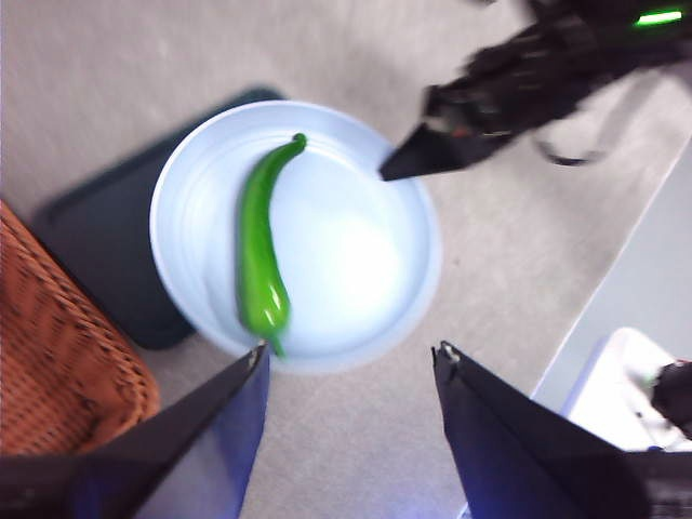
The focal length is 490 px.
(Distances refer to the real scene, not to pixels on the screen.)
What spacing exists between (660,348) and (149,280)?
49.3cm

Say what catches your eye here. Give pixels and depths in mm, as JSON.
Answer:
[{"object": "plate", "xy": [357, 249], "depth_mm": 424}]

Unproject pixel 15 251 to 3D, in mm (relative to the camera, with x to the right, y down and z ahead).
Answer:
(-227, -6, 330)

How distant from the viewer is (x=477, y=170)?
1.826ft

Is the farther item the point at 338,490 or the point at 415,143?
the point at 338,490

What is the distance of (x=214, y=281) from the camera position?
1.164ft

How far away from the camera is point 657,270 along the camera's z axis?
0.55 metres

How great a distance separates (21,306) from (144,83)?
259mm

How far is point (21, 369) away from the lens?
1.130 ft

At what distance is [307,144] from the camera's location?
1.348ft

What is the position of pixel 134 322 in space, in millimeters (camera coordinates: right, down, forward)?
(-170, 48, 382)

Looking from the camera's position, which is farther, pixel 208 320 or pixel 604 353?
pixel 604 353

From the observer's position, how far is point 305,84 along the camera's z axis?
0.55 metres

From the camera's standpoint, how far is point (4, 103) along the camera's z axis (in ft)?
1.48

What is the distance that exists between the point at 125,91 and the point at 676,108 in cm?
72.2

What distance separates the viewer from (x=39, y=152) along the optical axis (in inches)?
17.15

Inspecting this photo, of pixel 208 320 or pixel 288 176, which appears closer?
pixel 208 320

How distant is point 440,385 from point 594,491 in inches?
2.40
